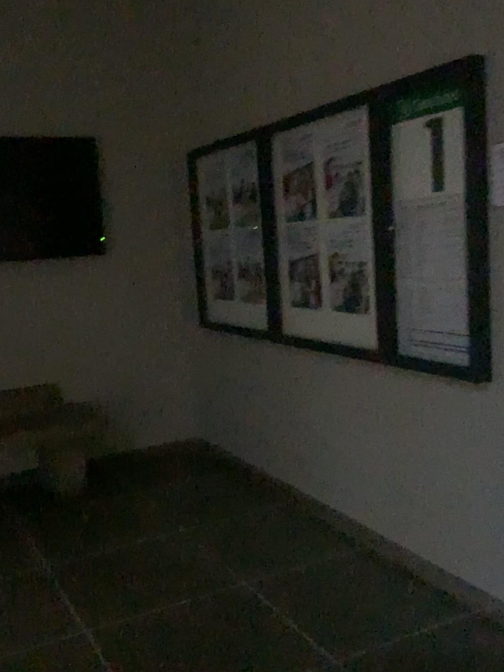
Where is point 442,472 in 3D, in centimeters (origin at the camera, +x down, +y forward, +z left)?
(54, 302, -75)

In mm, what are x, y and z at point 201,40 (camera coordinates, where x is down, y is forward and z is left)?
(-1787, 4515, 306)

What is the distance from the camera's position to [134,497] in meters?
4.29

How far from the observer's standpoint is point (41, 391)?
184 inches

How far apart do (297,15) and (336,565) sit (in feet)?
8.23

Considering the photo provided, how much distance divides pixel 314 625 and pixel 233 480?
178 centimetres

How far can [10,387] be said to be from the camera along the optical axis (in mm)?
4617

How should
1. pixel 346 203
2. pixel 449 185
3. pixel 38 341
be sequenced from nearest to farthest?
pixel 449 185 → pixel 346 203 → pixel 38 341

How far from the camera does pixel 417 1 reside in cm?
281

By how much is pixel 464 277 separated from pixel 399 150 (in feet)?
1.97

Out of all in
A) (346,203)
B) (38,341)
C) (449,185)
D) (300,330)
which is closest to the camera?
(449,185)

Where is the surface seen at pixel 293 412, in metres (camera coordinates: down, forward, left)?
(0.41, 4.03, -0.22)

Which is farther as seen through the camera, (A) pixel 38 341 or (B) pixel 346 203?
(A) pixel 38 341

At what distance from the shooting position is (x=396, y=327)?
3145mm

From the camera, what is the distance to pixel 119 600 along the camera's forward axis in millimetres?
3073

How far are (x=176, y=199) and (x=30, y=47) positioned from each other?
1273 millimetres

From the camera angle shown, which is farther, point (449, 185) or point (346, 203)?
point (346, 203)

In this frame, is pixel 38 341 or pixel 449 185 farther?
pixel 38 341

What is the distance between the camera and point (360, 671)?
252cm

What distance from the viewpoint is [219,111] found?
14.4ft

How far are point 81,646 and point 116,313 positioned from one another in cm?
252

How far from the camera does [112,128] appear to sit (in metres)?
4.75

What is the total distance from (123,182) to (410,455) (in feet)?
8.77
